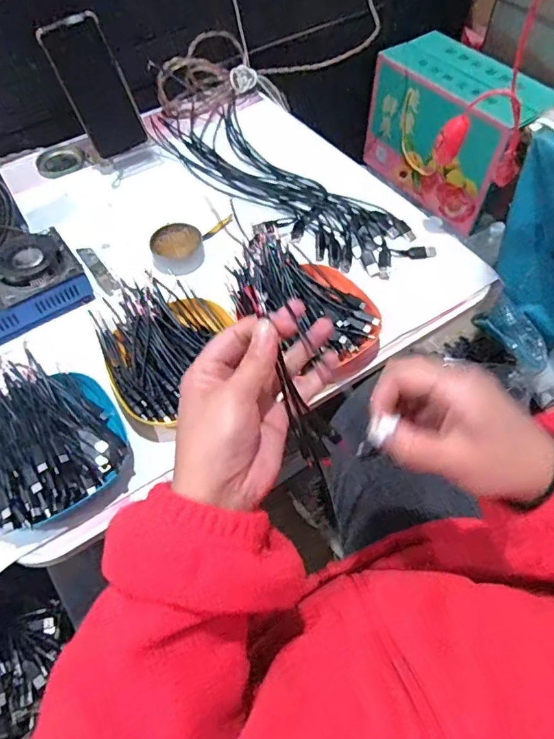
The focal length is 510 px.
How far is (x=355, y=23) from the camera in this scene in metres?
0.884

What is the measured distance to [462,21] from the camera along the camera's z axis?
100.6cm

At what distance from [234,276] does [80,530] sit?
0.295 meters

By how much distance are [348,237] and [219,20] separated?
428 millimetres

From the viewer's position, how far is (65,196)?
2.287ft

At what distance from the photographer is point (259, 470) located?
0.314 metres

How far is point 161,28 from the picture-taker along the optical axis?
746 mm

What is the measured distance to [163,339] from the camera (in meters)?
0.516

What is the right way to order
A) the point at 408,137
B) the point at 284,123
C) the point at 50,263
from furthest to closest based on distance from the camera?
1. the point at 408,137
2. the point at 284,123
3. the point at 50,263

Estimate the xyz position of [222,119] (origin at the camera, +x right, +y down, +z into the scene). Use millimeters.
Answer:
(-84, -384, 781)

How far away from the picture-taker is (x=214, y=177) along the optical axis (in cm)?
71.5

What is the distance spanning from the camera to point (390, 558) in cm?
47.4

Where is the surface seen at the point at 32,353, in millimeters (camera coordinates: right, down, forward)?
(-240, -15, 499)

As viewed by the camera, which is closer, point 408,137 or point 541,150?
point 541,150

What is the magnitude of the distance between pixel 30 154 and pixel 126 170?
147 mm

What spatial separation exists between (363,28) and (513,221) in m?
0.428

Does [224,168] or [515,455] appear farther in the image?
[224,168]

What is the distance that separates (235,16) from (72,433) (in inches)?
26.74

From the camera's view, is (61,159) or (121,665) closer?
(121,665)

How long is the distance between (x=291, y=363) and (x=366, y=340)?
18.0 centimetres

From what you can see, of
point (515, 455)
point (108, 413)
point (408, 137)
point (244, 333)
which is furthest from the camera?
point (408, 137)

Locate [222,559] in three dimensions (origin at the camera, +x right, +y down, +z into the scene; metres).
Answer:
(-0.030, 0.103, 0.274)

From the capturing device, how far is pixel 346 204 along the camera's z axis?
2.130ft
